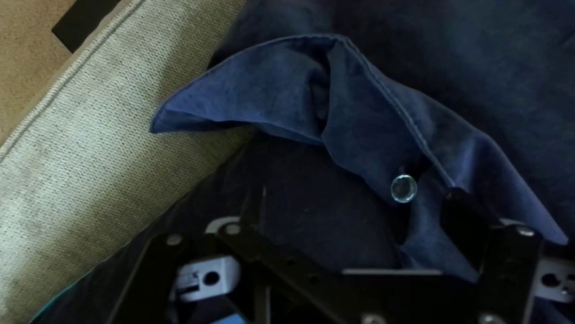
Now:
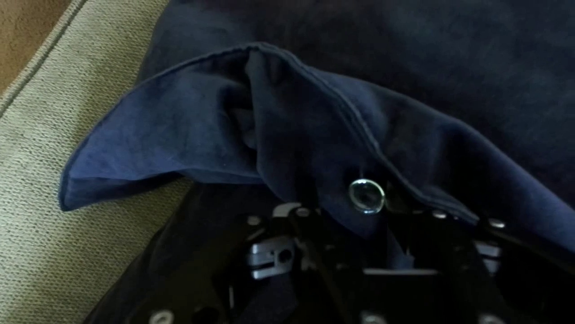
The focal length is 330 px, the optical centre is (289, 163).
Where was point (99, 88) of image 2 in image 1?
[189, 35]
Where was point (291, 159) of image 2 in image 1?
[352, 134]
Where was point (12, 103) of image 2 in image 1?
[115, 32]
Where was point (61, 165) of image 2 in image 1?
[149, 94]
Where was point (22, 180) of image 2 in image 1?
[117, 99]
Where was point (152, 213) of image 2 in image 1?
[214, 149]
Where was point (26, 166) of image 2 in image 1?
[121, 89]
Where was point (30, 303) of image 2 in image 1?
[110, 198]
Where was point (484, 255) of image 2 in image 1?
on the gripper
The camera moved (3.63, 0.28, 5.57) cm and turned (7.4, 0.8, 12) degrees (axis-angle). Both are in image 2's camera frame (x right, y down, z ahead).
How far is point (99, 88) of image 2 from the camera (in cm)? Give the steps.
Match in image 1: (189, 35)
Lens distortion: small
Corrected for the turn = (189, 35) rotated by (-7.4, -0.8, -12) degrees = (168, 104)
Shift in x = 168 − 99 = 69 px
Pixels from centre = 168 − 289 = -121 px
Depth = (focal length × move right − pixels from centre × move ahead) ÷ shift = (330 × 3.63 − (-121) × 5.57) ÷ 69 = (1197.9 − (-673.97)) ÷ 69 = 1871.87 ÷ 69 = 27.1 cm
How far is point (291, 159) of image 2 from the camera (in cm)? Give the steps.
Match in image 1: (352, 134)
Lens distortion: small
Corrected for the turn = (352, 134) rotated by (-7.4, -0.8, -12) degrees = (344, 165)
Shift in x = 344 − 291 = 53 px
Pixels from centre = 344 − 289 = 55 px
Depth = (focal length × move right − pixels from centre × move ahead) ÷ shift = (330 × 3.63 − 55 × 5.57) ÷ 53 = (1197.9 − 306.35) ÷ 53 = 891.55 ÷ 53 = 16.8 cm
